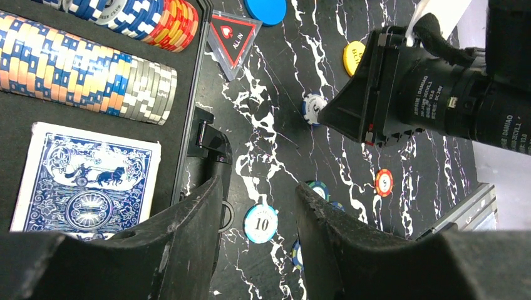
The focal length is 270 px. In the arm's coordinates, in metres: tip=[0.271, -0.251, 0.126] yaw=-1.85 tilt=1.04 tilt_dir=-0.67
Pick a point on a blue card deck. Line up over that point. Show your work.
Blue card deck: at (87, 185)
Spot straight below the gripper: (191, 176)
Gap right in the picture ≈ -0.079 m
Gap up in the picture ≈ -0.001 m
Picture right, in the arm's axes = (cos(yaw), sin(yaw)) = (cos(-1.85), sin(-1.85)) = (-0.276, -0.961)
Picture up, in the arm's axes = (-sin(yaw), cos(yaw)) = (0.961, -0.276)
Move = gap right * picture right + gap up * picture up = -0.079 * (-0.276, -0.961) + (-0.001) * (0.961, -0.276) = (0.021, 0.076) m
Goal = tip + move = (0.271, -0.251) + (0.021, 0.076) = (0.292, -0.175) m
Distance to move = sqrt(0.021^2 + 0.076^2) = 0.079 m
Lined up already (within 0.02 m)? 0.079 >= 0.02, so no
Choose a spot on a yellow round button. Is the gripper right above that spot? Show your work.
Yellow round button: at (352, 53)
Spot straight below the gripper: (191, 176)
Gap right in the picture ≈ 0.211 m
Gap up in the picture ≈ 0.156 m
Picture right, in the arm's axes = (cos(yaw), sin(yaw)) = (cos(-1.85), sin(-1.85)) = (-0.276, -0.961)
Picture up, in the arm's axes = (-sin(yaw), cos(yaw)) = (0.961, -0.276)
Move = gap right * picture right + gap up * picture up = 0.211 * (-0.276, -0.961) + 0.156 * (0.961, -0.276) = (0.092, -0.246) m
Goal = tip + move = (0.271, -0.251) + (0.092, -0.246) = (0.363, -0.497) m
Distance to move = sqrt(0.092^2 + (-0.246)^2) = 0.263 m
Lined up (within 0.02 m)? 0.263 >= 0.02, so no
